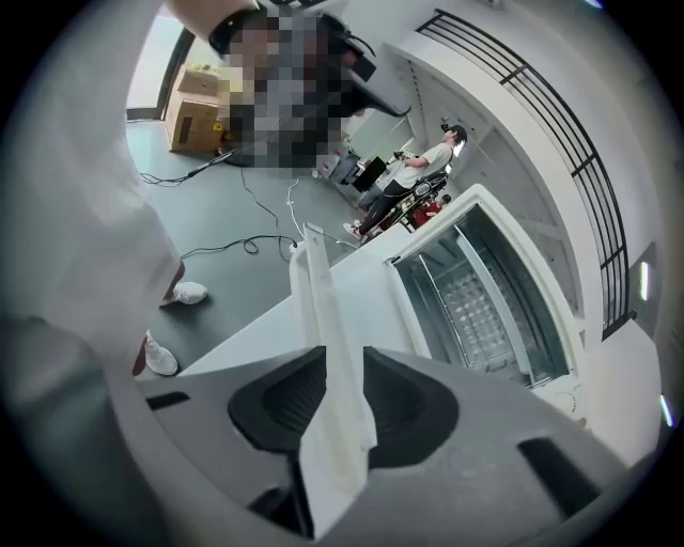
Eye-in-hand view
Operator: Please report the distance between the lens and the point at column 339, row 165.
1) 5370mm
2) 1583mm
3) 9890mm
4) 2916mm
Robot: 4
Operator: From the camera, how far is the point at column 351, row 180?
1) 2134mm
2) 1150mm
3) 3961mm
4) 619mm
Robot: 3
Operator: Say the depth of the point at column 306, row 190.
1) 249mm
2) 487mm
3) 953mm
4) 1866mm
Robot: 4
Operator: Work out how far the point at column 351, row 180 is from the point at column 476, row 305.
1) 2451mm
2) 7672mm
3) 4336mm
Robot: 3
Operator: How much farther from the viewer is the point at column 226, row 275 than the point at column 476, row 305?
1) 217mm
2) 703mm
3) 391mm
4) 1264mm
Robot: 3
